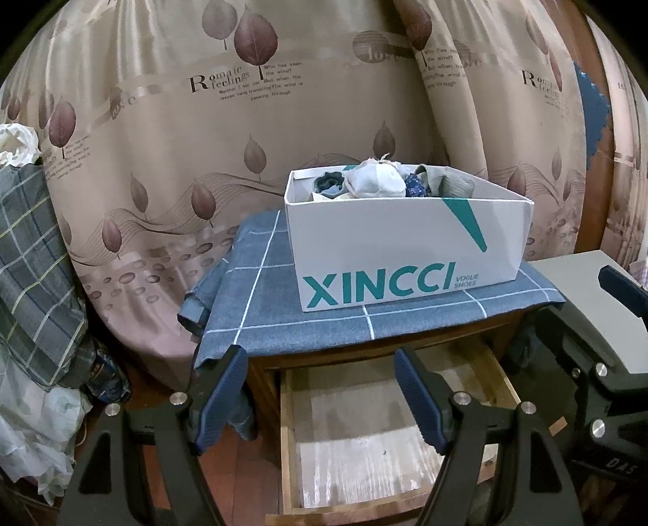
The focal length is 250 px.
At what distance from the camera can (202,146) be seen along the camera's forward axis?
17.51 inches

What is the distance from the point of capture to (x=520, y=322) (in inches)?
12.29

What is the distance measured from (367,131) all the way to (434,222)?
0.370m

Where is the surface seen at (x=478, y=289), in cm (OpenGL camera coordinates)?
(19.1, -1.2, -25.5)

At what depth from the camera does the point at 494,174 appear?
0.433 meters

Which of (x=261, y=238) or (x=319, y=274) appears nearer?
(x=319, y=274)

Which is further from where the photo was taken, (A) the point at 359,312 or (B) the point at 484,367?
(B) the point at 484,367

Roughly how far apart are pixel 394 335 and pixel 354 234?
0.318ft

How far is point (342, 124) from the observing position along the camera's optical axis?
1.487 feet

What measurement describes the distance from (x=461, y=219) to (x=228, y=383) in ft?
0.759

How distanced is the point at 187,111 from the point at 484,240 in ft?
1.919

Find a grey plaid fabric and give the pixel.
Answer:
(28, 251)

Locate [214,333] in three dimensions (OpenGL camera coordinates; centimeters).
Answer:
(-10.8, -5.5, -23.4)

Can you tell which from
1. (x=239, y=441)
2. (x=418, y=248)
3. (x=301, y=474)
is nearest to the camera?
(x=418, y=248)

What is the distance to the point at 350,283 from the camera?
0.241 m

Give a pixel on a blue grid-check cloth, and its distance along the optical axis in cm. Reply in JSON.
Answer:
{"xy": [308, 316], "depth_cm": 24.8}

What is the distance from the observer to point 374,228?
20.9 cm

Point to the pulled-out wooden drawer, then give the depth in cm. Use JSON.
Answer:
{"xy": [365, 441], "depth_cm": 32.1}

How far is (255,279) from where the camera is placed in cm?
31.7

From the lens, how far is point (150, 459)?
0.453m
